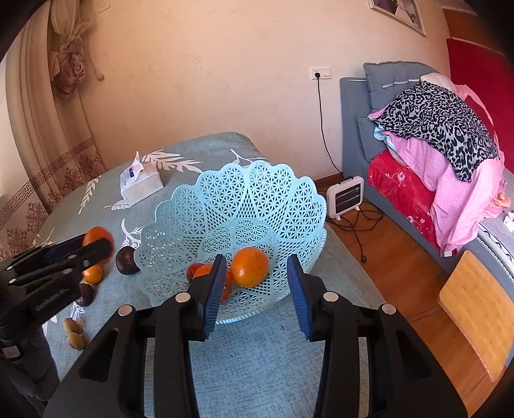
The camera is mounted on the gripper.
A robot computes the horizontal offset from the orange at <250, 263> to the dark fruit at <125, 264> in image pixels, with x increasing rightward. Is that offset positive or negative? Negative.
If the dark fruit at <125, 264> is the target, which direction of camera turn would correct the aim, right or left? Left.
